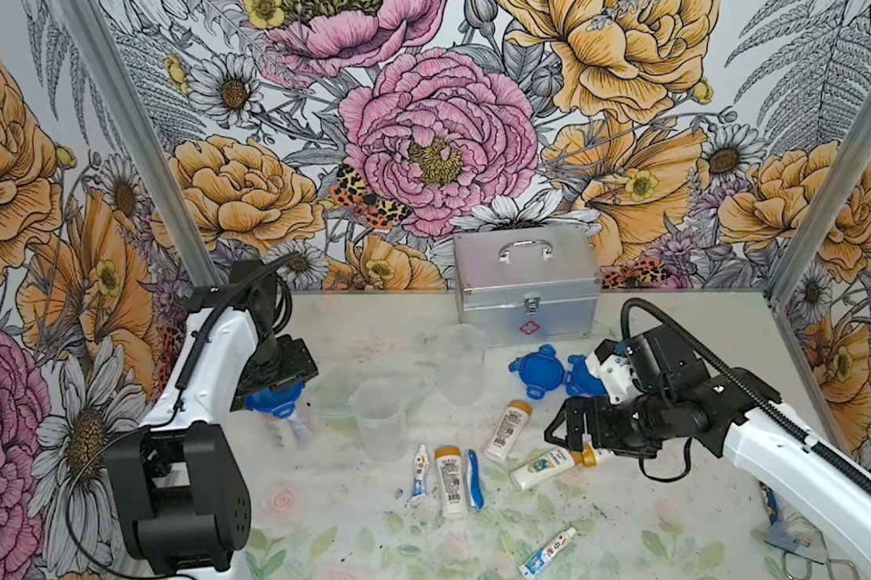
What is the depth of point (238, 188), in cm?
107.9
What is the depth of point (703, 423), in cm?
57.3
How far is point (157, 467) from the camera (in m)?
0.534
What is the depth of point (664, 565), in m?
0.881
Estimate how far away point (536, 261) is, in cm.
108.6
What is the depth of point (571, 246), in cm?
111.5
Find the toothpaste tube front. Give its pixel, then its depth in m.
(534, 562), 0.871 m
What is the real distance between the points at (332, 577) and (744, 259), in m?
0.989
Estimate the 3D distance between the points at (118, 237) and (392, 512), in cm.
61.9
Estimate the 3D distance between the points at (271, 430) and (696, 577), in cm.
67.9
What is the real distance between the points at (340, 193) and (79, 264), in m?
0.434
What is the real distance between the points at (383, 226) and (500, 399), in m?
0.404
